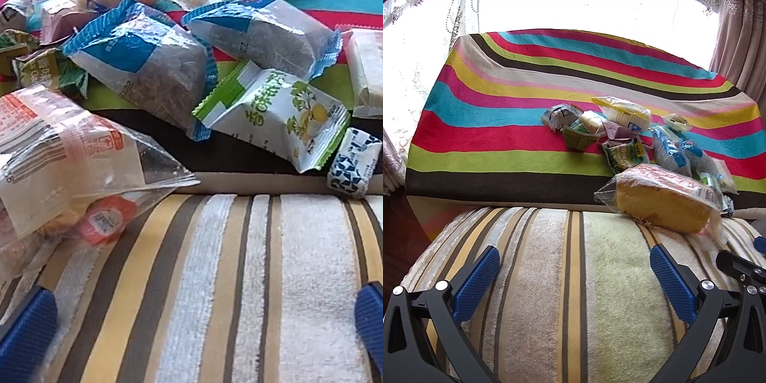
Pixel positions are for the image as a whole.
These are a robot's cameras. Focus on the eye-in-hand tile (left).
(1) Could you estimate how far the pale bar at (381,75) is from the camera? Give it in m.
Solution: 0.191 meters
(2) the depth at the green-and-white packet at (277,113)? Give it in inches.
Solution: 6.5 inches
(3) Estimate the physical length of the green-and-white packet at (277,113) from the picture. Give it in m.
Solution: 0.067 meters
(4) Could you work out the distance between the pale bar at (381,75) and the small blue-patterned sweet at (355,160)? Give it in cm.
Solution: 6.6 centimeters
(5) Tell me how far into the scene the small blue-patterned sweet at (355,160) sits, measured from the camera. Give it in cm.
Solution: 16.8 centimeters
